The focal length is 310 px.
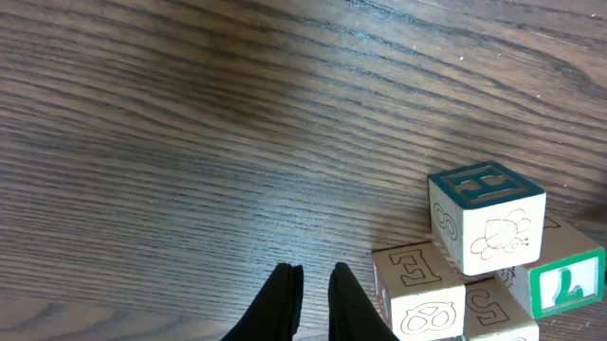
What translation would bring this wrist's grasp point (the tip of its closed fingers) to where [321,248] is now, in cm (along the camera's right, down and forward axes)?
(0.9, 0.3, 5.0)

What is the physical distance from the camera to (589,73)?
12.0 cm

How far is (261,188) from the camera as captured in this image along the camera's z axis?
0.431 ft

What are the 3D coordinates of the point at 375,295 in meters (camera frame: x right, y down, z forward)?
(0.036, 0.065, 0.160)

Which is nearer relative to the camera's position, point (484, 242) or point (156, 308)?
point (484, 242)

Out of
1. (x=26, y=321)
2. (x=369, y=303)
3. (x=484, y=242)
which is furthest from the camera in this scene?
(x=26, y=321)

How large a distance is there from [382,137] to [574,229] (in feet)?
0.29

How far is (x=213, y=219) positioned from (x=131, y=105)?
0.06 m

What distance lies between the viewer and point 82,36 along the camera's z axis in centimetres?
10.5

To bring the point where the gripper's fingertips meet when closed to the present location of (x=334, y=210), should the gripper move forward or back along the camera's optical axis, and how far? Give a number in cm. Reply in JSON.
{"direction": "forward", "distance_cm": 4.3}

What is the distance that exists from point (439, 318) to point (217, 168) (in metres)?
0.11

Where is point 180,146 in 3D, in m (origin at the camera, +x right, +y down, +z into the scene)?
(-0.049, -0.010, 0.122)

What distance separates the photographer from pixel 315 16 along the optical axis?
107 mm

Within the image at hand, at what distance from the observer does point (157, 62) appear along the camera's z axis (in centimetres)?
10.9

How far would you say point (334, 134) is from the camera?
0.406ft

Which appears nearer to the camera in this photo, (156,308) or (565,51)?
(565,51)

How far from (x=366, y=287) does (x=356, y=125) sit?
0.09 metres

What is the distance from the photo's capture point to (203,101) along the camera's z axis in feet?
0.38

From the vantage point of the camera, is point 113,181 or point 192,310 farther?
point 192,310

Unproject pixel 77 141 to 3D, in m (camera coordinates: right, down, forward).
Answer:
(-0.088, -0.011, 0.118)

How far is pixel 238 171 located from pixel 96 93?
0.06 metres

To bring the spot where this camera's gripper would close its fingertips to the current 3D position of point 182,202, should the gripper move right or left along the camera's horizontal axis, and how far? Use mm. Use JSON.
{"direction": "left", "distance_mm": 51}

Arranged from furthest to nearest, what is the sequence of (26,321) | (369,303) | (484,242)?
(26,321) > (484,242) > (369,303)

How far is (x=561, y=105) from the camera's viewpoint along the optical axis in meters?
0.12

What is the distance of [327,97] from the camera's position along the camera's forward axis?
11.8cm

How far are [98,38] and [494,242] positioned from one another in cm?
15.8

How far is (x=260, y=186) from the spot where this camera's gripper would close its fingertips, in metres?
0.05
